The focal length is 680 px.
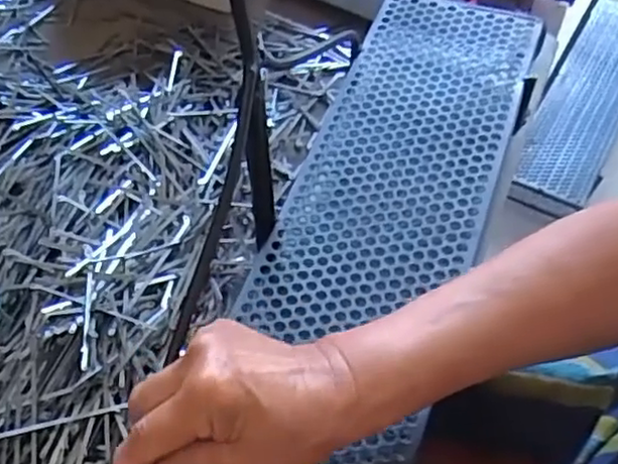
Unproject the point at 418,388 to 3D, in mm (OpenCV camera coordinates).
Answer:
(54, 79, 355)

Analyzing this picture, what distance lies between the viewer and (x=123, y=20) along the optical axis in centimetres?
76.7

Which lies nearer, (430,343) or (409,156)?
(430,343)

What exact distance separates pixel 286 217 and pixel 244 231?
0.10 m

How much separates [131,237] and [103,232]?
2.8cm

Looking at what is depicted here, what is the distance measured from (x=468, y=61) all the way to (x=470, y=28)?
4.6cm

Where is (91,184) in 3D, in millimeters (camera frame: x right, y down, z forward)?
(-196, -44, 595)

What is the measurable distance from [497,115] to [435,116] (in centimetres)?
4.9

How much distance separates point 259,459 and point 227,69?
49.0cm

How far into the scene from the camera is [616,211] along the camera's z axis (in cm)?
39.2

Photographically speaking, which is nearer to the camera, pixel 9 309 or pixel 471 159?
pixel 9 309

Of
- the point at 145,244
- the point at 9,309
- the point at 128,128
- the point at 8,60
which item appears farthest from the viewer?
the point at 8,60

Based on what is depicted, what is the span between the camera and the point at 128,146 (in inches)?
24.32

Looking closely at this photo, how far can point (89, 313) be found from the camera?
1.599 ft

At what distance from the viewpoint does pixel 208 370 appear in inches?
12.31

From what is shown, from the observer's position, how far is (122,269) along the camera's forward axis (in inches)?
20.79

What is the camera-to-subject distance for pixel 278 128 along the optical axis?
68.2 cm

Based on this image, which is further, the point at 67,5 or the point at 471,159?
the point at 67,5

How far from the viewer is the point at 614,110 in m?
1.43

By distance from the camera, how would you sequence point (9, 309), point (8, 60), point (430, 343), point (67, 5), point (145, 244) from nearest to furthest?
point (430, 343), point (9, 309), point (145, 244), point (8, 60), point (67, 5)

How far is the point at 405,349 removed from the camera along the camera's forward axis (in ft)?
1.18

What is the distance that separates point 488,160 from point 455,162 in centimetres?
2.4

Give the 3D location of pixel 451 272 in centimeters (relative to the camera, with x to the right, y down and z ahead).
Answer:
(9.7, 2.9, 50.4)
